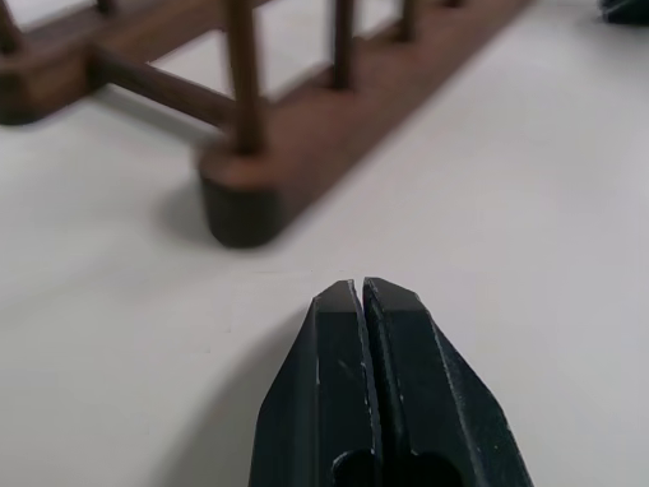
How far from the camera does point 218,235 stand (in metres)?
0.127

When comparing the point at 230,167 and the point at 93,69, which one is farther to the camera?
the point at 93,69

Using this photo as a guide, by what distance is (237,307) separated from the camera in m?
0.115

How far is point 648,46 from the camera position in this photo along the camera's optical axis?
0.223 metres

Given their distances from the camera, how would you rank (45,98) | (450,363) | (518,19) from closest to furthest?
1. (450,363)
2. (45,98)
3. (518,19)

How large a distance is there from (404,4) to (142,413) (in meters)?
0.146

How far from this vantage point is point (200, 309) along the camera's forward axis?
0.114 metres

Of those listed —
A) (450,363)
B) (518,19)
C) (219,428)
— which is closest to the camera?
(450,363)

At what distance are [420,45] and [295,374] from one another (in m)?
0.139

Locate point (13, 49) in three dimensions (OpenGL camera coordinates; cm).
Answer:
(-10.2, 6.4, -16.1)

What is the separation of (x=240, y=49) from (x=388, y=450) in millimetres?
85

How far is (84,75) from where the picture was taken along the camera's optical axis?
0.573 ft

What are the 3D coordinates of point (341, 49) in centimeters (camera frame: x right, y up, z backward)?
(0.4, 5.2, -13.5)

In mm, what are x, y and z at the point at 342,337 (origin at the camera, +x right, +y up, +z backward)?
(3, -14, -74)

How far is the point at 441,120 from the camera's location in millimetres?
179

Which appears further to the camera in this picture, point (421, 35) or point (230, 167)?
point (421, 35)

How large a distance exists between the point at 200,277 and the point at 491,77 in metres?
0.147

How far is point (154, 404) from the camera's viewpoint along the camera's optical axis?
3.81 inches

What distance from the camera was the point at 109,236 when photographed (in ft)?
0.422

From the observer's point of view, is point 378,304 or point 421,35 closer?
point 378,304

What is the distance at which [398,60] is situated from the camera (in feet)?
0.539

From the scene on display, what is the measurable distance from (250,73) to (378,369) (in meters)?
0.072

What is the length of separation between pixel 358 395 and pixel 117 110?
0.152 metres
